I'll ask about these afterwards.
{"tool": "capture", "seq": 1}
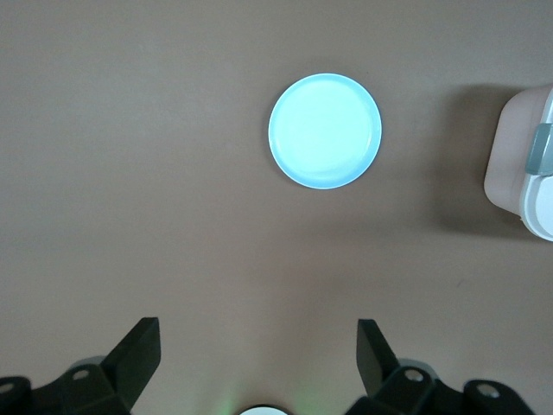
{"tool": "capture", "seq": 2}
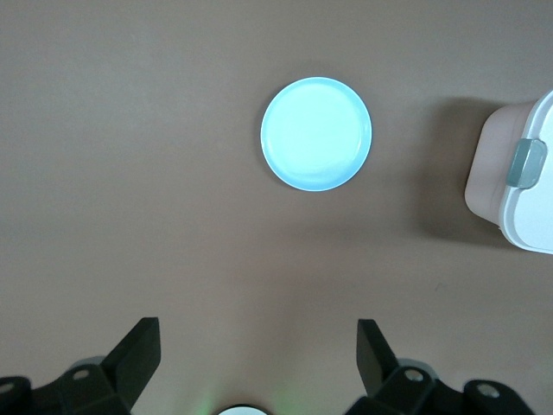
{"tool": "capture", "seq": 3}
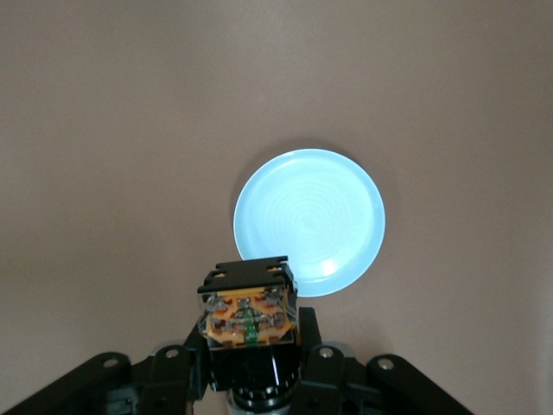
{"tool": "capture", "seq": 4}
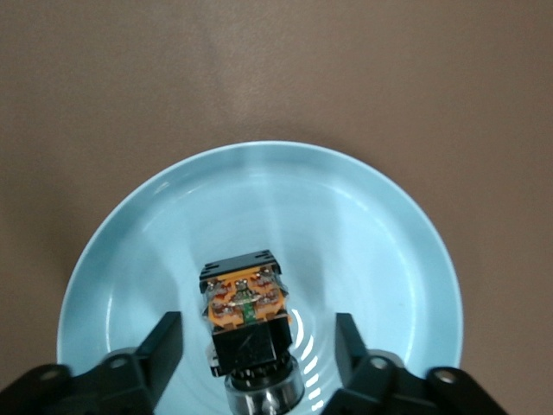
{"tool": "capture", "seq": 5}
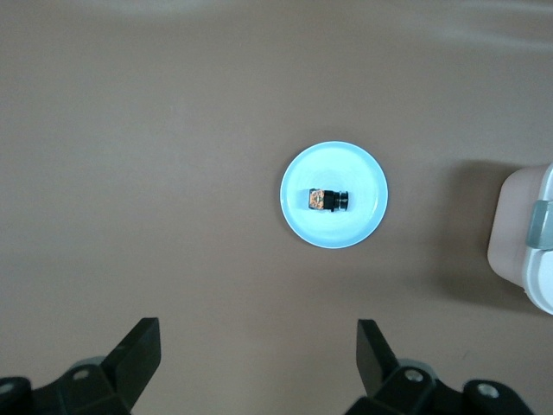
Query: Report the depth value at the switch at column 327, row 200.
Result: ~0.567 m
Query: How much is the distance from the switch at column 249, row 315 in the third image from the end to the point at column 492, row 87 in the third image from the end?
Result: ~0.434 m
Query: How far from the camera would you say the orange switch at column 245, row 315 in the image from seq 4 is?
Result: ~0.140 m
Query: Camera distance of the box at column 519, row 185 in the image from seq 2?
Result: ~0.453 m
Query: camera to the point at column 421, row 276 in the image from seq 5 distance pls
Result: ~0.605 m
